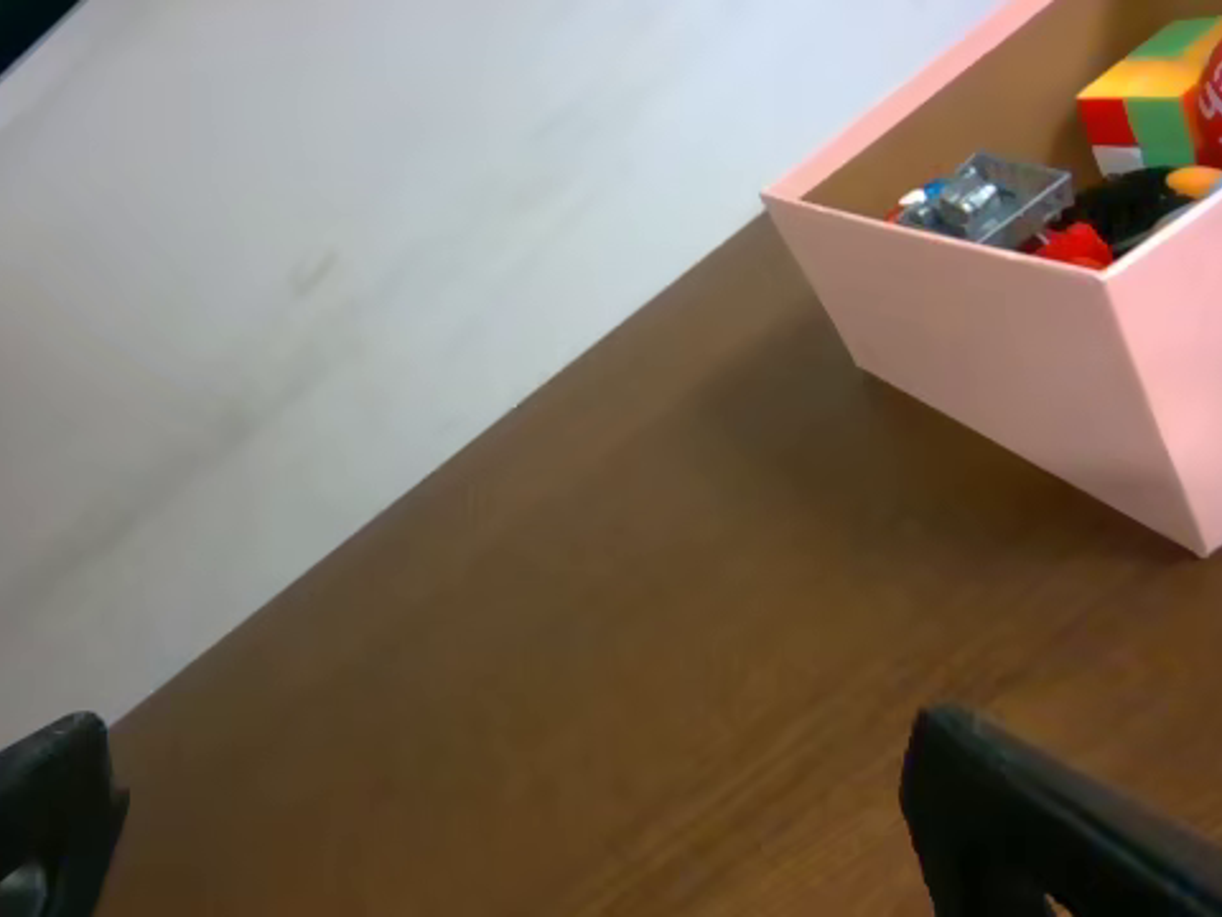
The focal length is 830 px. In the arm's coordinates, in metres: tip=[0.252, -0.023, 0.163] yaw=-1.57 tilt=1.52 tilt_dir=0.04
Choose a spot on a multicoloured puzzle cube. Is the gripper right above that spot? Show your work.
Multicoloured puzzle cube: at (1136, 103)
Going straight down, the gripper lands: below the image
Gap right in the image ≈ 0.221 m
Gap up in the image ≈ 0.292 m
Image right, in the arm's axes = (cos(yaw), sin(yaw)) = (cos(-1.57), sin(-1.57)) = (0.001, -1.000)
Image up, in the arm's axes = (-sin(yaw), cos(yaw)) = (1.000, 0.001)
Move = gap right × image right + gap up × image up = 0.221 × (0.001, -1.000) + 0.292 × (1.000, 0.001) = (0.292, -0.221) m
New position = tip + move = (0.252, -0.023) + (0.292, -0.221) = (0.544, -0.244) m
Distance to move = √(0.292² + (-0.221)²) = 0.366 m
Lined up (within 0.02 m)? 0.366 ≥ 0.02, so no
